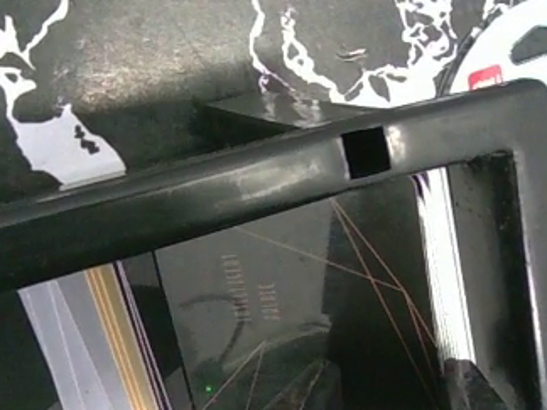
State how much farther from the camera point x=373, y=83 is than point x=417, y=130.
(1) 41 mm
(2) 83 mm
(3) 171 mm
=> (2)
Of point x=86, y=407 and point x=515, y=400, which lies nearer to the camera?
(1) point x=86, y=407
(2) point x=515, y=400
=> (2)
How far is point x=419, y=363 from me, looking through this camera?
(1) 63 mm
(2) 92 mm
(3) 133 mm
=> (3)
